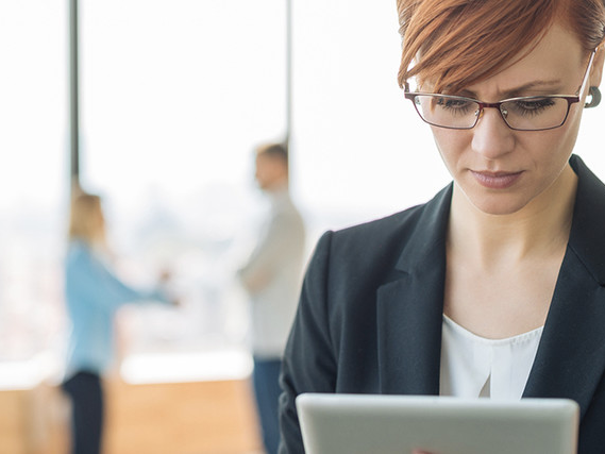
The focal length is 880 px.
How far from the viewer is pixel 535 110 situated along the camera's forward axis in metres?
1.02

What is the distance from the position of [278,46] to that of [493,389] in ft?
13.4

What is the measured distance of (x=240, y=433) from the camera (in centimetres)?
484

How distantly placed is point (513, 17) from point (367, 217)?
408 centimetres

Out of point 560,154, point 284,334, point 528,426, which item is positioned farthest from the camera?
point 284,334

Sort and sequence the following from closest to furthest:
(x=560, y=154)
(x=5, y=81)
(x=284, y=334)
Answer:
(x=560, y=154), (x=284, y=334), (x=5, y=81)

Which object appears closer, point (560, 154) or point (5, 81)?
point (560, 154)

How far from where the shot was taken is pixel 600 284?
111 centimetres

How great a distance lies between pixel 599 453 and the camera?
3.48 feet

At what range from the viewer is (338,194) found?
5038 mm

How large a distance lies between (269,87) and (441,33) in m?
4.03

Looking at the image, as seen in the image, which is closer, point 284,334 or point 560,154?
point 560,154

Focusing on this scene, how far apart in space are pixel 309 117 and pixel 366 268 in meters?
3.84

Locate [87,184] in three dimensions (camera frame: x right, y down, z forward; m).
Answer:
(-1.17, -0.23, 4.73)

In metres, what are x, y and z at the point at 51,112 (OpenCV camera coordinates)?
(-1.36, -0.62, 4.68)

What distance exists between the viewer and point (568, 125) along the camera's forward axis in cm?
103

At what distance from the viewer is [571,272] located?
1.13 meters

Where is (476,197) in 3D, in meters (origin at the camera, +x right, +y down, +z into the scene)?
(0.21, -0.04, 1.08)

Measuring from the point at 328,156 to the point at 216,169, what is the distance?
2.10 ft

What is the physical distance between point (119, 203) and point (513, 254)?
386cm

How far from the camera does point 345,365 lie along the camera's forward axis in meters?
1.20

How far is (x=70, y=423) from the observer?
12.5ft

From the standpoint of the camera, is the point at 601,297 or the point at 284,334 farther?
the point at 284,334
